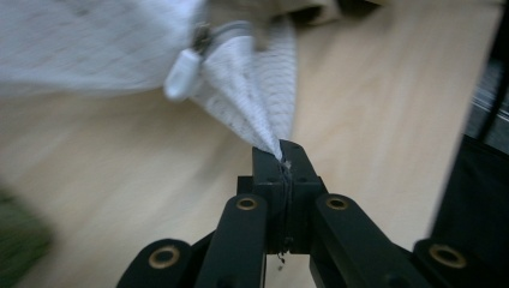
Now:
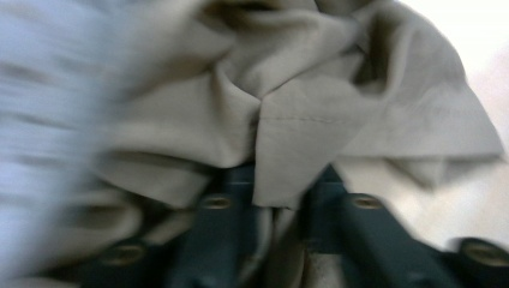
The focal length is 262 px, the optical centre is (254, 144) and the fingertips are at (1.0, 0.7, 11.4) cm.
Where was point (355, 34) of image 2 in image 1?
out of view
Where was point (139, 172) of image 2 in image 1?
[221, 11]
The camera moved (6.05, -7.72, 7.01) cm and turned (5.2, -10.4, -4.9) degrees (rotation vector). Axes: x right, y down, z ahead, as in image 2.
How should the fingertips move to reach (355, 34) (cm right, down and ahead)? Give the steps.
Match in image 1: out of view, so can't triangulate
Estimated depth ≈ 12.3 cm
Right of the camera = (x − centre x) × depth / focal length = (355 − 254) × 12.3 / 262 = 4.7 cm
Down from the camera = (y − centre y) × depth / focal length = (34 − 144) × 12.3 / 262 = -5.2 cm
From the fingertips = (right, down, depth) − fingertips = (4.7, -5.2, 12.3) − (1.0, 0.7, 11.4) = (3.7, -5.9, 0.9) cm
Between the fingers? no
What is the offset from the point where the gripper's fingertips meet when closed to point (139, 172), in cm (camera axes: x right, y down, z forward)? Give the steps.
Match in image 1: (221, 11)
Lens distortion: small
With the camera's turn undone = (221, 11) rotated by (-5.2, 10.4, 4.9) degrees = (279, 40)
Shift in x = 279 − 139 = 140 px
Pixels from centre = 279 − 254 = 25 px
Depth = (focal length × move right − pixels from centre × move ahead) / shift = (262 × 6.05 − 25 × 7.01) / 140 = (1585.1 − 175.25) / 140 = 1409.85 / 140 = 10.1 cm
Right of the camera = (x − centre x) × depth / focal length = (139 − 254) × 10.1 / 262 = -4.4 cm
Down from the camera = (y − centre y) × depth / focal length = (172 − 144) × 10.1 / 262 = 1.1 cm
From the fingertips = (right, down, depth) − fingertips = (-4.4, 1.1, 10.1) − (1.0, 0.7, 11.4) = (-5.4, 0.4, -1.3) cm
Between the fingers? no
